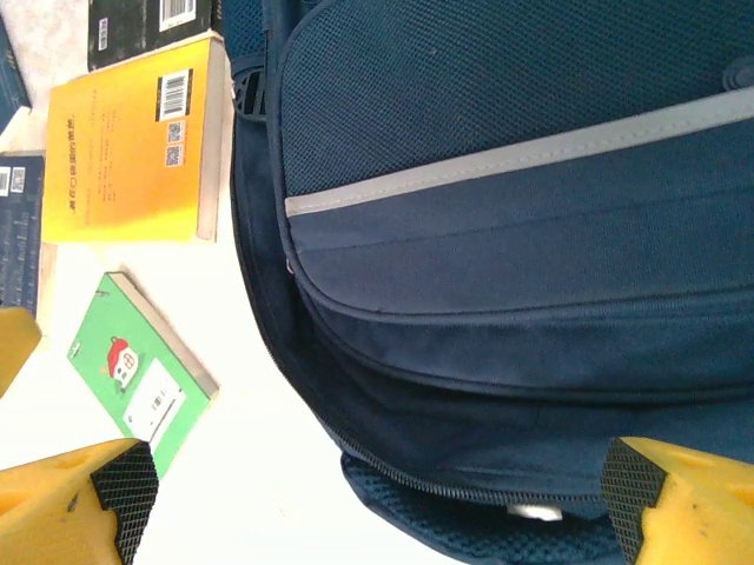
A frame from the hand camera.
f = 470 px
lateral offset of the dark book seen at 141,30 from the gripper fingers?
About 18.1 cm left, I think.

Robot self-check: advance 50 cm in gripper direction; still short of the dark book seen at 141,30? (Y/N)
N.

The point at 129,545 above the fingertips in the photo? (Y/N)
N.

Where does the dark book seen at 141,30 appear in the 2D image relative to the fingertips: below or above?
In the 2D image, the dark book seen at 141,30 is above the fingertips.

